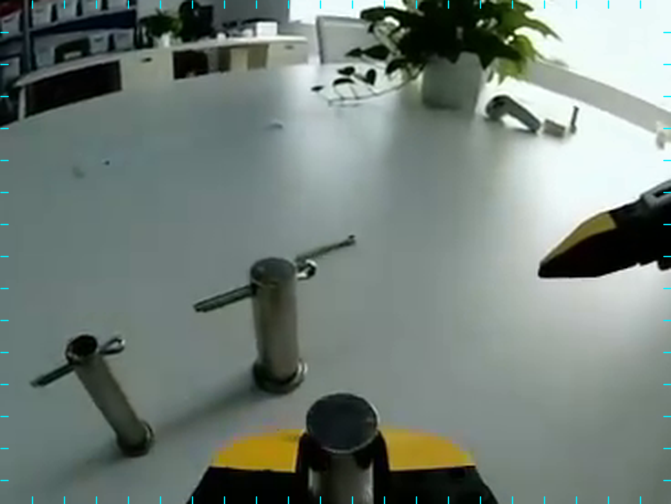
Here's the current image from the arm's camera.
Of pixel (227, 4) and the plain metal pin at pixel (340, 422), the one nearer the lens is the plain metal pin at pixel (340, 422).
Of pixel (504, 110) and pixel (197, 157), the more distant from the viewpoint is pixel (504, 110).
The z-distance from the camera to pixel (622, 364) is 7.7 in.
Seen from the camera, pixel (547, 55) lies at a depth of 76.4 in.
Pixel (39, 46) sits 128.4 in from the camera.
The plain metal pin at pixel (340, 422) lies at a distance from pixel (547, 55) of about 103.1 in.
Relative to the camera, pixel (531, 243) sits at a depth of 12.3 in.
